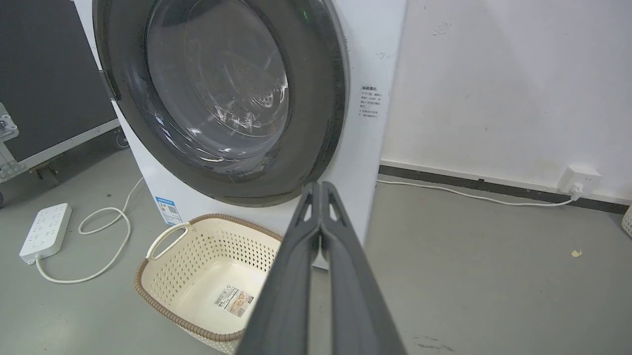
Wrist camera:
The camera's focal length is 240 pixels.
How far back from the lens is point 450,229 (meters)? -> The depth is 0.786 m.
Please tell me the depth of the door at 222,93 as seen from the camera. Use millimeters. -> Roughly 490 mm.
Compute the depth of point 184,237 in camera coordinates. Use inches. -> The camera is 23.1 in from point 184,237.
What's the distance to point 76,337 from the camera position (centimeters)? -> Depth: 50.6 cm.
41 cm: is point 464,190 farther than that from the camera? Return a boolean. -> True
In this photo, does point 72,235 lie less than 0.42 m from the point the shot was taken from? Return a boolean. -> False
